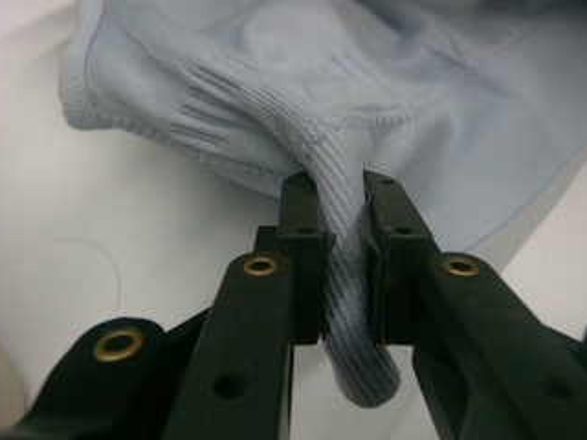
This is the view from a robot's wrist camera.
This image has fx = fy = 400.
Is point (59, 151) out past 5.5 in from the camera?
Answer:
Yep
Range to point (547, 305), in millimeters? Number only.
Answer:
150
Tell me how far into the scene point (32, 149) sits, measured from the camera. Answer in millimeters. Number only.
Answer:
210
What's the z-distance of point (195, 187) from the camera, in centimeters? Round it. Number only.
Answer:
19
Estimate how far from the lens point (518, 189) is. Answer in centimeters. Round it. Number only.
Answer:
17
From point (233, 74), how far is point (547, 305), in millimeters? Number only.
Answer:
142
